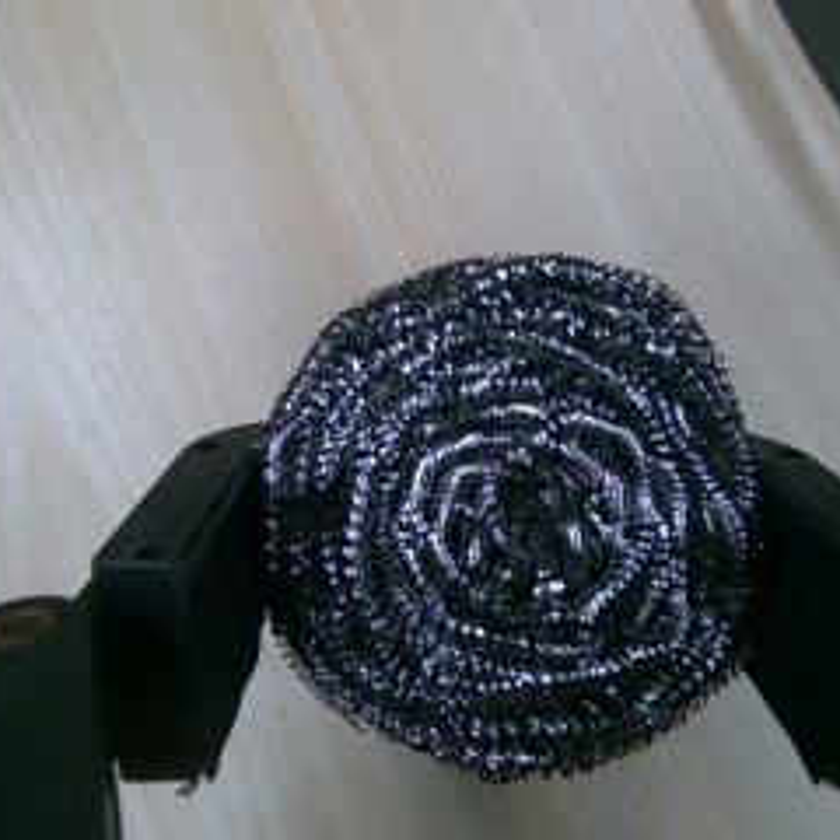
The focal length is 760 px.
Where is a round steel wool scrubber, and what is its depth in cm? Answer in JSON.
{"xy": [512, 488], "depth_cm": 6.5}
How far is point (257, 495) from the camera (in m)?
0.08
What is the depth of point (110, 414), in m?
0.14
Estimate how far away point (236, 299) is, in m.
0.14
